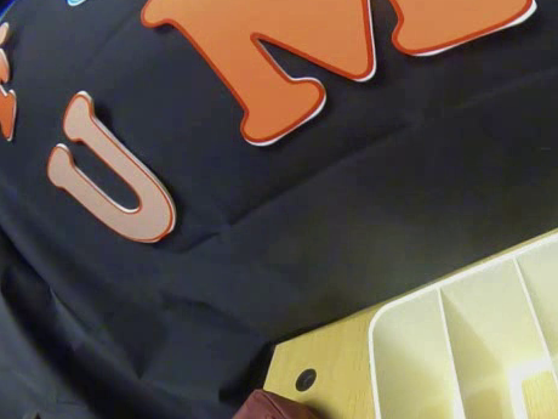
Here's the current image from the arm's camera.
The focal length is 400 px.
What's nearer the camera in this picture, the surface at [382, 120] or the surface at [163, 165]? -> The surface at [382, 120]
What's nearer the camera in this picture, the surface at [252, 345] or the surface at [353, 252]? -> The surface at [353, 252]
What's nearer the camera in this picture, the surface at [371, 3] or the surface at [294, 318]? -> The surface at [371, 3]
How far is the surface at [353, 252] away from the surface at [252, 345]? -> 41.9 cm
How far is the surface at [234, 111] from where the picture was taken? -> 48.0 cm
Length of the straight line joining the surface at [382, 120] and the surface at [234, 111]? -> 18.4 cm
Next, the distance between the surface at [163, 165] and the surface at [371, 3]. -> 36.4 cm
